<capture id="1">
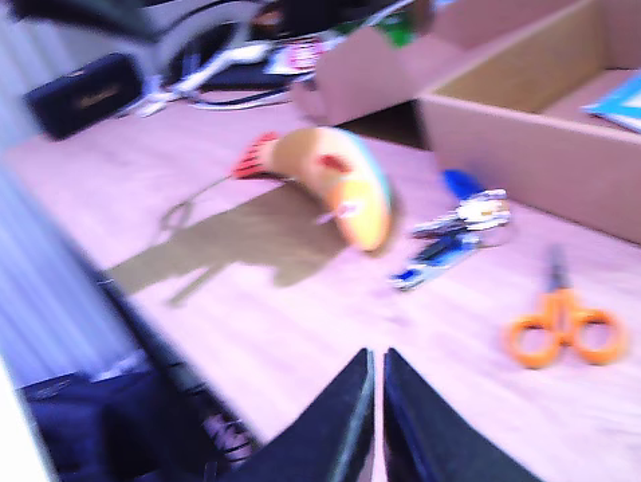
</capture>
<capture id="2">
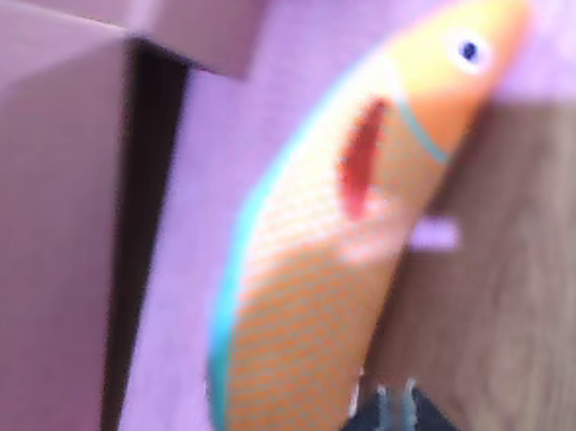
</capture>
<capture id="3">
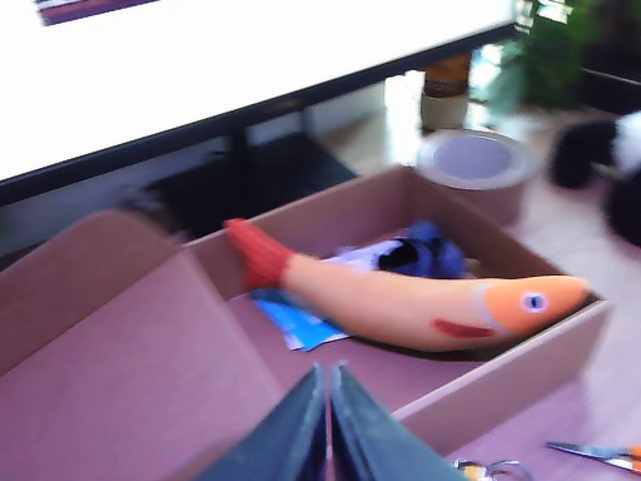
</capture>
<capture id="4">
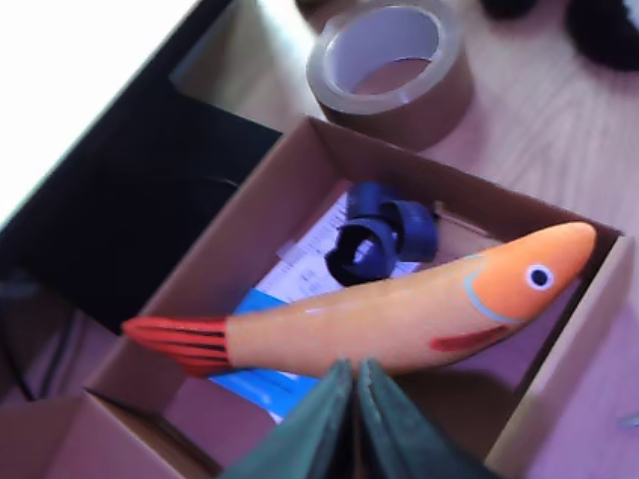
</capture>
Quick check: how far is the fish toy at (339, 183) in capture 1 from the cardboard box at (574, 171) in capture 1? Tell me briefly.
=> Straight line: 6.4 inches.
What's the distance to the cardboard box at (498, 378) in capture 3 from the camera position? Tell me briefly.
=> 12.5 inches or so.
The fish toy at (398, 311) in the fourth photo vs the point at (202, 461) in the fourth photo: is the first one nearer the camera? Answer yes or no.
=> yes
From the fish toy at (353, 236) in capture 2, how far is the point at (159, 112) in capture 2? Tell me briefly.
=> Straight line: 4.9 inches.
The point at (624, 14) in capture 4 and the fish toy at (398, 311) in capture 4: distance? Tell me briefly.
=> approx 9.4 inches
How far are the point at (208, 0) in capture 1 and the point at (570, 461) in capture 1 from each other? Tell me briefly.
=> Around 39.3 inches.
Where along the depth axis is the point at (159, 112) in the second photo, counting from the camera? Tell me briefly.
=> Depth: 14.1 inches.
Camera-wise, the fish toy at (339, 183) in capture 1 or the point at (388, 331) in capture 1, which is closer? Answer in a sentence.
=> That's the point at (388, 331) in capture 1.
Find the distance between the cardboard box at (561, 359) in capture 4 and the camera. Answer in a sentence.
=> It's roughly 11.2 inches from the lens.
